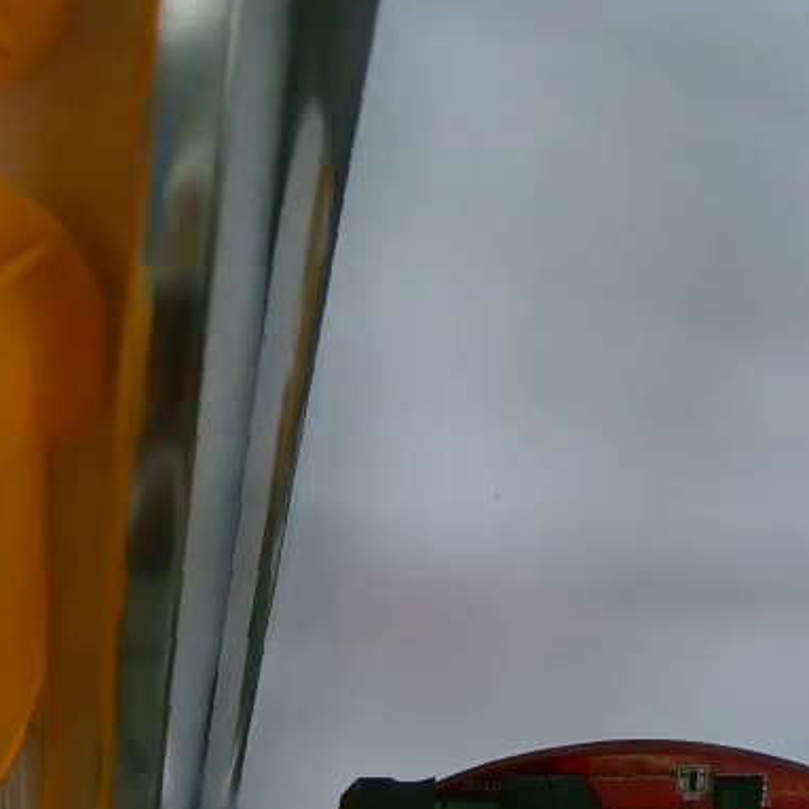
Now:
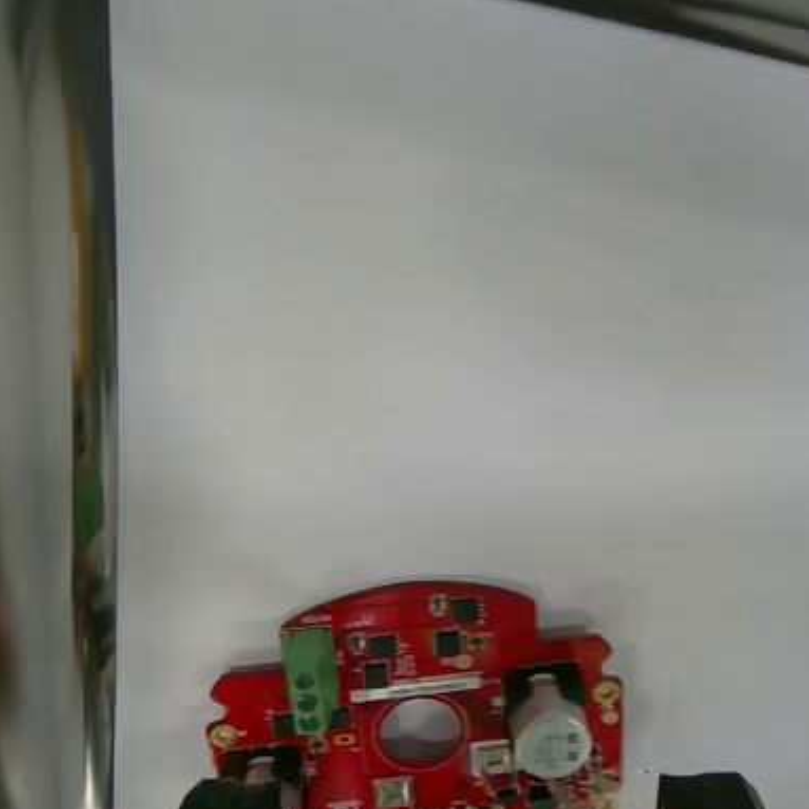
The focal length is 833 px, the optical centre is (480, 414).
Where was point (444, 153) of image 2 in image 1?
[676, 97]
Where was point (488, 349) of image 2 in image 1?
[691, 306]
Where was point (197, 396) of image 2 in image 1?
[395, 339]
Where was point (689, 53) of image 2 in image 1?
out of view
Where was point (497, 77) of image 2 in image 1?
[738, 21]
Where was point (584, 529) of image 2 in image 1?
[760, 505]
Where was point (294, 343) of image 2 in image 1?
[500, 288]
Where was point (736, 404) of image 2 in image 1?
out of view
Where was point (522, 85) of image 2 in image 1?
[762, 31]
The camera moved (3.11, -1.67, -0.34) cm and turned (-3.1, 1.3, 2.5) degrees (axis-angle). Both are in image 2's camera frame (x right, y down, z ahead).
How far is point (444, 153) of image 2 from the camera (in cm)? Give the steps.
Match in image 1: (676, 97)
Lens distortion: small
With the camera's turn undone = (676, 97) rotated by (3.1, -1.3, -2.5) degrees = (645, 38)
Shift in x = 645 - 444 = 201 px
Pixels from centre = 645 - 480 = 165 px
Depth = (focal length × move right - pixels from centre × move ahead) / shift = (833 × 3.11 - 165 × (-0.34)) / 201 = (2590.63 - (-56.1)) / 201 = 2646.73 / 201 = 13.2 cm
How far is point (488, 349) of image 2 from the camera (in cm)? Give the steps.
Match in image 1: (691, 306)
Lens distortion: small
With the camera's turn undone = (691, 306) rotated by (3.1, -1.3, -2.5) degrees = (667, 252)
Shift in x = 667 - 488 = 179 px
Pixels from centre = 667 - 480 = 187 px
Depth = (focal length × move right - pixels from centre × move ahead) / shift = (833 × 3.11 - 187 × (-0.34)) / 179 = (2590.63 - (-63.58)) / 179 = 2654.21 / 179 = 14.8 cm
